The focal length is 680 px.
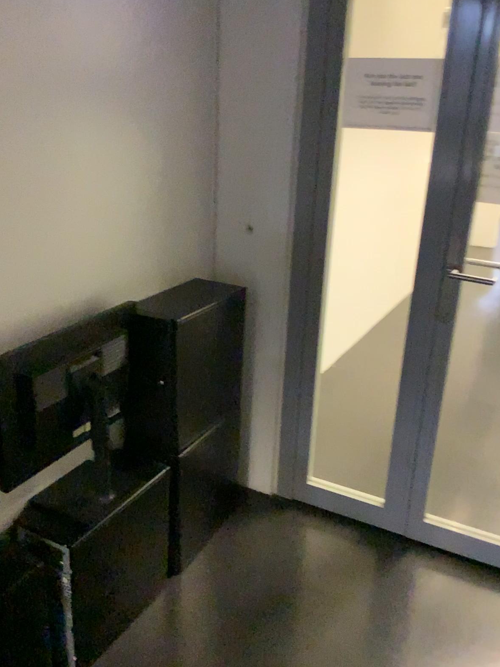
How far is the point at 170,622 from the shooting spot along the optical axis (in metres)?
2.10

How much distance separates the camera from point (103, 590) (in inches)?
76.4

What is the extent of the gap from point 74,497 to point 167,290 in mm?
781

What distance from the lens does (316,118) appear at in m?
2.26

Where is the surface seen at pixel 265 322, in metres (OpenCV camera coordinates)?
(0.06, -0.04, 2.54)

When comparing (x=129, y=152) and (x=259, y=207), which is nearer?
(x=129, y=152)

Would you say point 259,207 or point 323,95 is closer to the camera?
point 323,95

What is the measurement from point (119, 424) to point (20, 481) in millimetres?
311

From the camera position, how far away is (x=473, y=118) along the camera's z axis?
2036 millimetres

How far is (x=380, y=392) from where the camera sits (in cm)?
382

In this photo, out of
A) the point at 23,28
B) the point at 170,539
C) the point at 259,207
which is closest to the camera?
the point at 23,28

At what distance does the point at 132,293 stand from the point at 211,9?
989mm

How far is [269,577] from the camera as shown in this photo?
2.33 m

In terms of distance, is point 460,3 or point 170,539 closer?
point 460,3

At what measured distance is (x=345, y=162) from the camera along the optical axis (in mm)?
3704

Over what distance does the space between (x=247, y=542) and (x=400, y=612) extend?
23.3 inches

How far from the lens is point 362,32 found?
379cm

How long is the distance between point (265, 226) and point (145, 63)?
70cm

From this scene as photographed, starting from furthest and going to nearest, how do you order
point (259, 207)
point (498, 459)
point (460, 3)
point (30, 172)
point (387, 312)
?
point (387, 312)
point (498, 459)
point (259, 207)
point (460, 3)
point (30, 172)

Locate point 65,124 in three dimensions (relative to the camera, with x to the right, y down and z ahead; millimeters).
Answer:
(-472, -533, 1724)

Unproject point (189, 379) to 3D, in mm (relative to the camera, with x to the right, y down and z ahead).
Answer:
(-203, 155, 2277)

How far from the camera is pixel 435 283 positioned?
2.21m

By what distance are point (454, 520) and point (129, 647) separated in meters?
1.30
